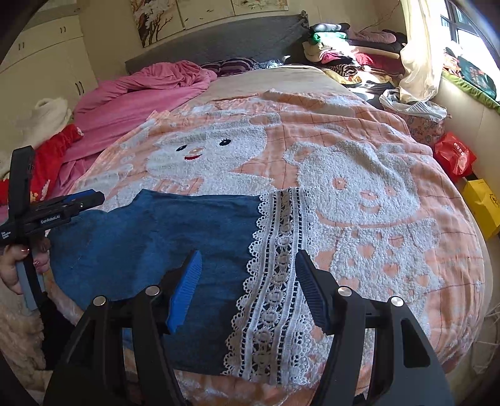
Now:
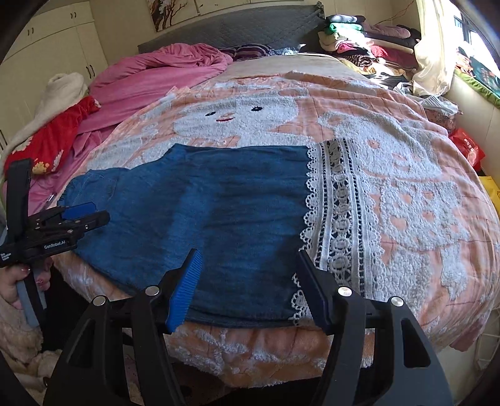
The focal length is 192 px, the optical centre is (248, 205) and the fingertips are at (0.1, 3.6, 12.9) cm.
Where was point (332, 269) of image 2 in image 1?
[257, 340]
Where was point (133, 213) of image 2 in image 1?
[105, 264]
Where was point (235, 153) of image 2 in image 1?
[190, 206]
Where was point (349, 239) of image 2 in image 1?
[278, 313]
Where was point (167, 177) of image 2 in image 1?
[132, 228]
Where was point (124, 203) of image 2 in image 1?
[97, 251]
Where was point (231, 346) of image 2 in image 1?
[188, 381]
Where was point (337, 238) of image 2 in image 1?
[267, 310]
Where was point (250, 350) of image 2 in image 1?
[202, 386]
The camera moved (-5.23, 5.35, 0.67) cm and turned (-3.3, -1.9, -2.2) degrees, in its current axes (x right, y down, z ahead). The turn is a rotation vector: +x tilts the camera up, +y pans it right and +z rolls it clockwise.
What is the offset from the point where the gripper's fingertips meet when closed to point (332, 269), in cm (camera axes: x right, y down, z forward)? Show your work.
Same point in image 1: (257, 340)
Lens distortion: too large to triangulate
Estimated depth ≈ 12.6 cm
Right of the camera ≈ 6.2 cm
Down from the camera ≈ 4.7 cm
Offset = (right, down, depth) − fingertips = (6.2, 4.7, 12.6) − (0.1, 3.6, 12.9) = (6.1, 1.1, -0.3) cm
Between the fingers? no
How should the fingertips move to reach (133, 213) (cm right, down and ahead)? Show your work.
Same point in image 1: (105, 264)
Lens distortion: too large to triangulate
Estimated depth ≈ 23.0 cm
Right of the camera ≈ -15.7 cm
Down from the camera ≈ 1.1 cm
Offset = (right, down, depth) − fingertips = (-15.7, 1.1, 23.0) − (0.1, 3.6, 12.9) = (-15.8, -2.5, 10.1) cm
Between the fingers? no
